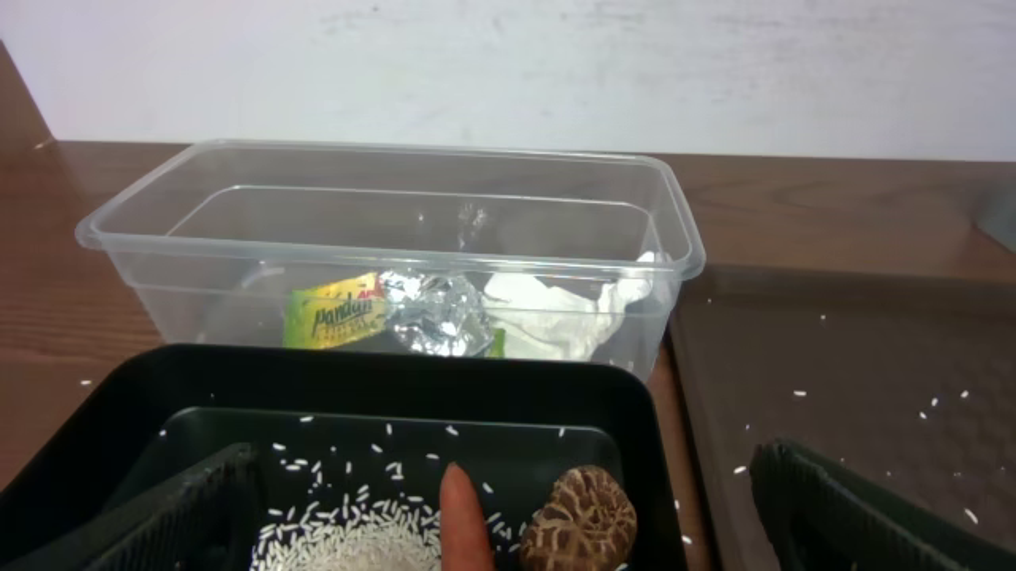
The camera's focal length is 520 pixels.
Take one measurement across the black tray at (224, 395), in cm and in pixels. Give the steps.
Actual span ≈ 26.6 cm
Edge pixels: (39, 454), (663, 459)
Span in the image = √((663 − 39)² + (459 − 454)²) = 624 px
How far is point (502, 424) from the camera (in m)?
0.282
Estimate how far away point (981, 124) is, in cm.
56.5
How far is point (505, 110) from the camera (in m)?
0.572
